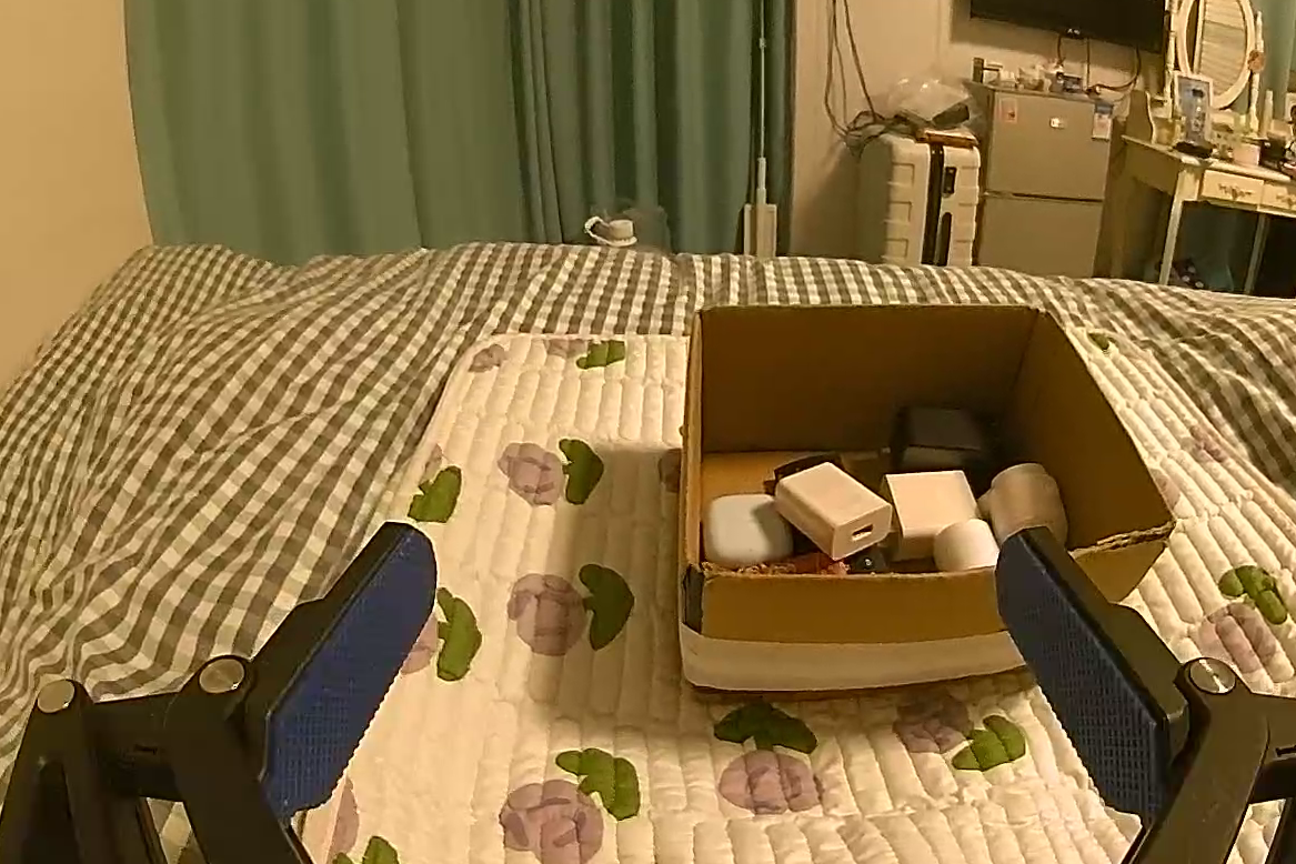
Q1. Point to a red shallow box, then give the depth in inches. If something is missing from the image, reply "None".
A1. None

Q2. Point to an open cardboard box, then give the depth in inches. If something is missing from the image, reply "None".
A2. column 850, row 611, 9.4 inches

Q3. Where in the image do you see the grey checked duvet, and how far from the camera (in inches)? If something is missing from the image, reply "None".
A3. column 183, row 375, 13.6 inches

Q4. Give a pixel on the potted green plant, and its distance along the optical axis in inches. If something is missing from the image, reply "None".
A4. None

